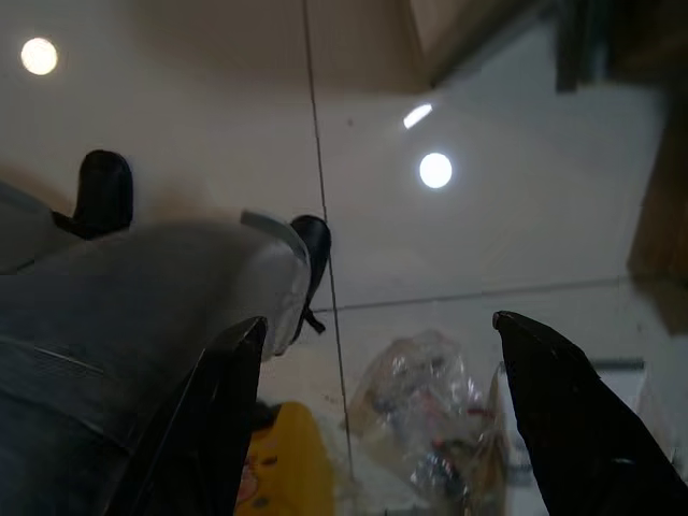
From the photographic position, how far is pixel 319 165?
23.47 inches

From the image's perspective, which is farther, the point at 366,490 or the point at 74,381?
the point at 366,490

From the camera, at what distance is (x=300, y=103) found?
579mm

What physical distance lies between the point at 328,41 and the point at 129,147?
302 mm

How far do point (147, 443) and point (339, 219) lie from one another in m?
0.548

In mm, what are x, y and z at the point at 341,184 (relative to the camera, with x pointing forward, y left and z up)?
(602, 4, 95)

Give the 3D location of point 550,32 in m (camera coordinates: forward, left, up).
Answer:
(0.555, -0.264, 0.282)

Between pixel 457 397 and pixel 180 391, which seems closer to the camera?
pixel 180 391

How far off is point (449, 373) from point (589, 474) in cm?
58.6

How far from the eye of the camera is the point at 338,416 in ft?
2.162

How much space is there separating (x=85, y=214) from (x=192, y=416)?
0.597 metres

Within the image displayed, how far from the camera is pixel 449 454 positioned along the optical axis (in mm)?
625

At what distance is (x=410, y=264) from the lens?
624mm

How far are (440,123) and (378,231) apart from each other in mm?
168

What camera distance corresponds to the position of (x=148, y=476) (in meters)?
0.064

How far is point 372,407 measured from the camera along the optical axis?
652mm

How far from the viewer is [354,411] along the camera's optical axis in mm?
656

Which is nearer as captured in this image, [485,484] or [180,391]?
[180,391]

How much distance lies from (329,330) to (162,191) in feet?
1.001

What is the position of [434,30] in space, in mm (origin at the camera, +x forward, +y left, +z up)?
(447, -93, 229)

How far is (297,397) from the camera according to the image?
25.88 inches
